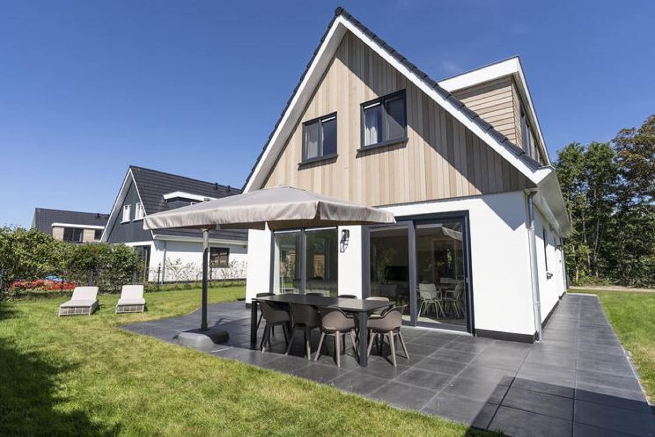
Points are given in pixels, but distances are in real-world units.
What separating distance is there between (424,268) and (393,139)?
3.48m

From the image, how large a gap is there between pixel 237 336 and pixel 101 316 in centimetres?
511

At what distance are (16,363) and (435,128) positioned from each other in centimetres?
909

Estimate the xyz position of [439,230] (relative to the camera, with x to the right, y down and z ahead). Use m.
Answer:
(2.75, 0.28, 7.91)

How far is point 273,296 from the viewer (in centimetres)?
696

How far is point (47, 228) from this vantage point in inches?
1326

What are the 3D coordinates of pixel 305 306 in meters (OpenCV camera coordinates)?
(-0.37, 1.51, 5.52)

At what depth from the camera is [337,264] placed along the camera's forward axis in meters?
9.34

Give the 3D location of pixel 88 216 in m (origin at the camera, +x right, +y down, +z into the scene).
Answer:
(-27.70, -0.19, 37.44)

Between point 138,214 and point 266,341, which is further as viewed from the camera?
point 138,214

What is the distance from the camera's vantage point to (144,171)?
23.7 m

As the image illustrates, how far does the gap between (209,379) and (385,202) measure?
5882mm

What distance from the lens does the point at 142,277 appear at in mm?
17266

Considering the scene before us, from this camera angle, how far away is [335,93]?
32.9ft

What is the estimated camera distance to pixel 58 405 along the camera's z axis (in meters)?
3.61

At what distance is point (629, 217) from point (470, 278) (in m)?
24.0

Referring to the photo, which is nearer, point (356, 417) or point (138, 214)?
point (356, 417)

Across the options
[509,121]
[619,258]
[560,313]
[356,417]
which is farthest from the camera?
[619,258]

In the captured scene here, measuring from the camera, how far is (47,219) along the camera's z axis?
3412cm

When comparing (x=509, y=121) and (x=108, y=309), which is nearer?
(x=509, y=121)

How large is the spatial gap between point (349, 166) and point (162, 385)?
698 cm

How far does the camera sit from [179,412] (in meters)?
3.46

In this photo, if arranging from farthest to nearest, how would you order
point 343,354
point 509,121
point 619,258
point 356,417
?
point 619,258 > point 509,121 > point 343,354 > point 356,417
